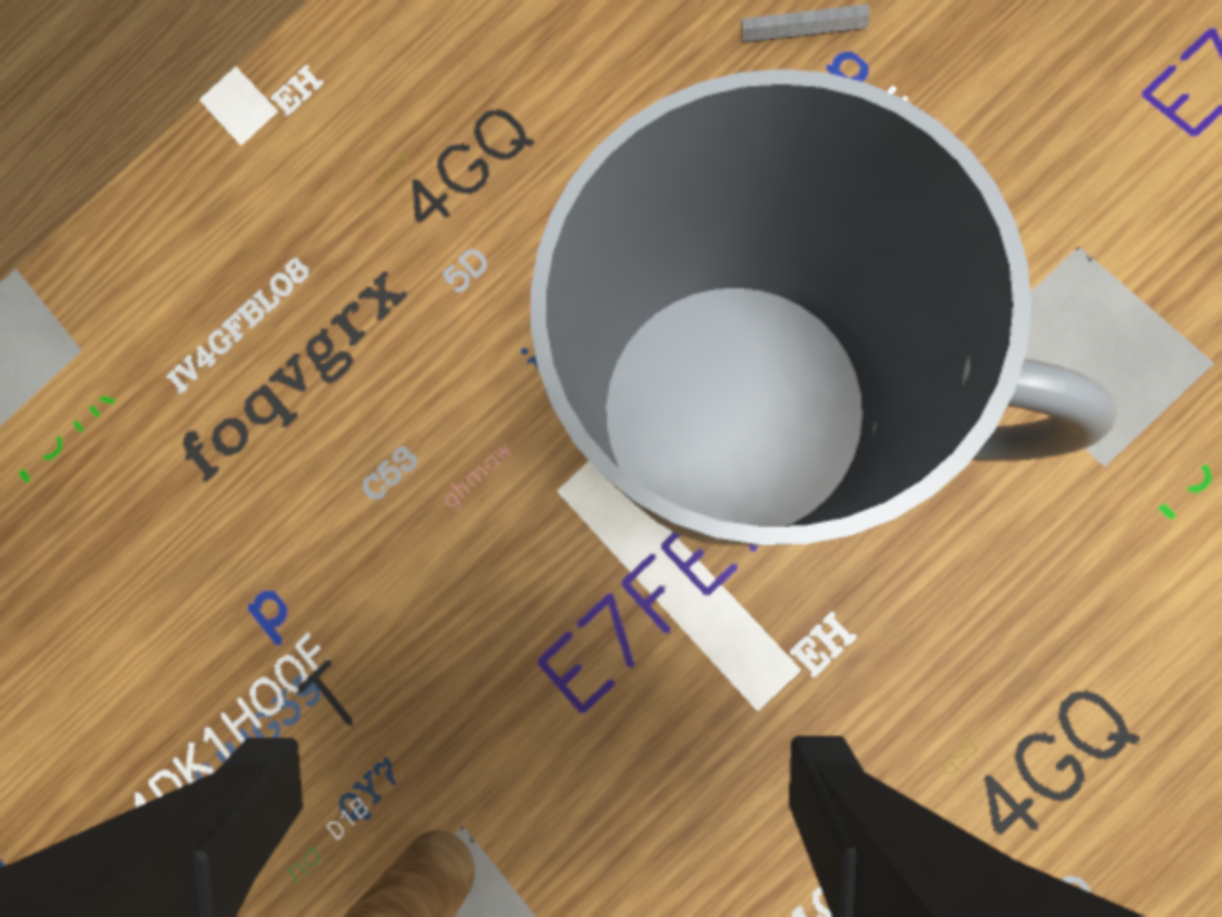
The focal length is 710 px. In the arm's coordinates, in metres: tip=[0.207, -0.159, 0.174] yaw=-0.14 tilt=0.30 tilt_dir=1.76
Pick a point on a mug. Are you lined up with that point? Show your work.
Mug: at (793, 312)
Going straight down, the gripper lands at: (621, 648)
Gap right in the image ≈ 0.060 m
Gap up in the image ≈ 0.112 m
Image right, in the arm's axes = (cos(yaw), sin(yaw)) = (cos(-0.14), sin(-0.14)) = (0.990, -0.140)
Image up, in the arm's axes = (-sin(yaw), cos(yaw)) = (0.140, 0.990)
Move = gap right × image right + gap up × image up = 0.060 × (0.990, -0.140) + 0.112 × (0.140, 0.990) = (0.075, 0.102) m
Goal = tip + move = (0.207, -0.159) + (0.075, 0.102) = (0.282, -0.057) m
Distance to move = √(0.075² + 0.102²) = 0.127 m
Lined up (within 0.02 m)? 0.127 ≥ 0.02, so no
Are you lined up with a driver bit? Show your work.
Driver bit: at (804, 23)
Going straight down, the gripper lands at: (621, 648)
Gap right in the image ≈ 0.067 m
Gap up in the image ≈ 0.217 m
Image right, in the arm's axes = (cos(yaw), sin(yaw)) = (cos(-0.14), sin(-0.14)) = (0.990, -0.140)
Image up, in the arm's axes = (-sin(yaw), cos(yaw)) = (0.140, 0.990)
Move = gap right × image right + gap up × image up = 0.067 × (0.990, -0.140) + 0.217 × (0.140, 0.990) = (0.097, 0.205) m
Goal = tip + move = (0.207, -0.159) + (0.097, 0.205) = (0.304, 0.046) m
Distance to move = √(0.097² + 0.205²) = 0.227 m
Lined up (within 0.02 m)? 0.227 ≥ 0.02, so no
